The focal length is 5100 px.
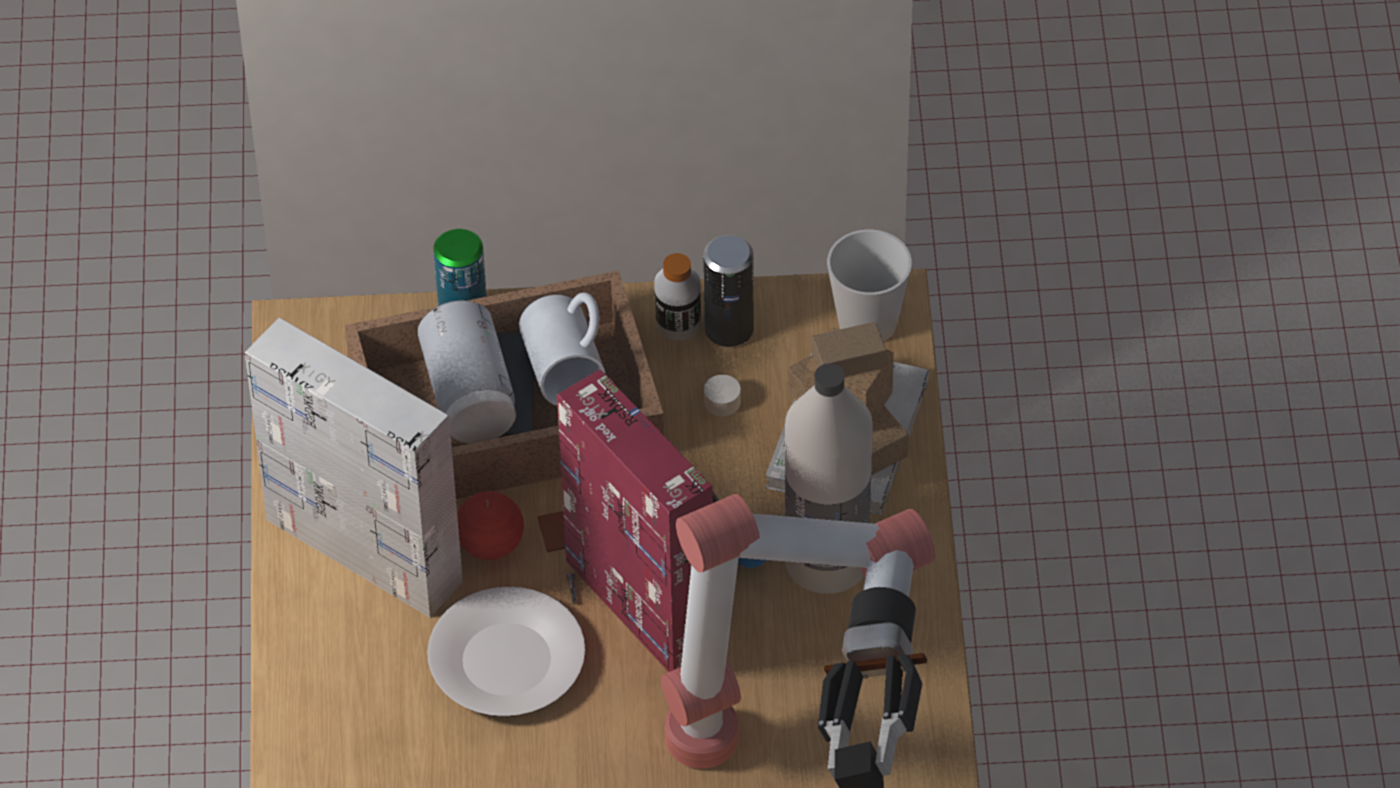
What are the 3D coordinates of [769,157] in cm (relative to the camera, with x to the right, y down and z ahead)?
(8.1, -27.5, 593.5)

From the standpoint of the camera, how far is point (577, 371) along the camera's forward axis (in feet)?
17.752

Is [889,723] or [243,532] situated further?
[243,532]

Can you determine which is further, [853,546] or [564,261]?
[564,261]

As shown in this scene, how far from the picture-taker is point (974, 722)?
6.207 metres

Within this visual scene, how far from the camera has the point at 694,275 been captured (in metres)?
5.457

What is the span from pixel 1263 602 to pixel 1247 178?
0.689 m

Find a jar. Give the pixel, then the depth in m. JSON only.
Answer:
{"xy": [467, 371], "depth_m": 5.325}

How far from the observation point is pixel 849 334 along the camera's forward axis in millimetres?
5301

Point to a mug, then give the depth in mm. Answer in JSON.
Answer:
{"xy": [561, 341], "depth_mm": 5351}

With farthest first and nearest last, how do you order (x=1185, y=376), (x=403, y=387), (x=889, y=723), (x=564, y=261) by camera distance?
(x=1185, y=376), (x=564, y=261), (x=403, y=387), (x=889, y=723)

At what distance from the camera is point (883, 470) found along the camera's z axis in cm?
536.6

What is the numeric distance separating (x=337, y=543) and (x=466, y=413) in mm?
191

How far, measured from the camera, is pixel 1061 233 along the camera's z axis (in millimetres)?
6681

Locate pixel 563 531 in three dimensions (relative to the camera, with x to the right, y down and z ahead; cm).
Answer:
(-14.3, 14.4, 534.5)

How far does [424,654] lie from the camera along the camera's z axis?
5.254 m

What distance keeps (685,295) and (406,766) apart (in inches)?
24.64

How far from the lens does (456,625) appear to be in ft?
17.259

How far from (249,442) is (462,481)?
1174 mm
